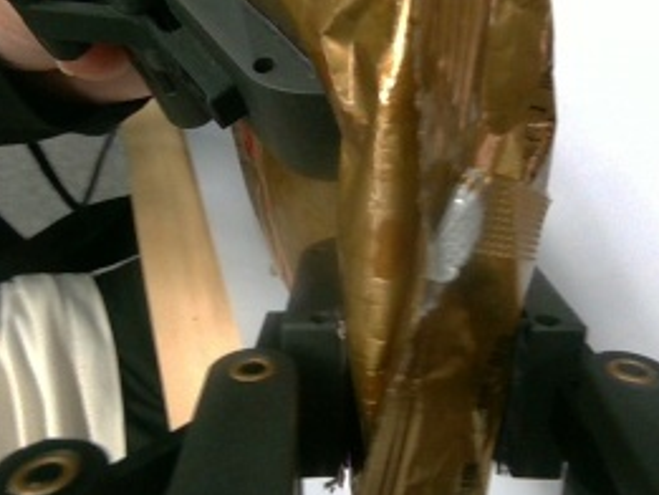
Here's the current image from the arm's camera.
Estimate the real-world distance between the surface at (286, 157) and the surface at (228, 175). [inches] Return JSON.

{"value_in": 9.8}

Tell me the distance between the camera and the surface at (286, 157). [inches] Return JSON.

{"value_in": 3.8}

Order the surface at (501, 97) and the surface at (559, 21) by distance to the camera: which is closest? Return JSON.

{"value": "surface at (501, 97)"}

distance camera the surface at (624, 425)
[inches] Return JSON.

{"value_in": 2.3}

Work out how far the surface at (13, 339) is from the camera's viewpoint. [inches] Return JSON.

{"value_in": 13.6}

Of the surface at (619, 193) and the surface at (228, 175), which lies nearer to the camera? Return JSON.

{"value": "surface at (619, 193)"}

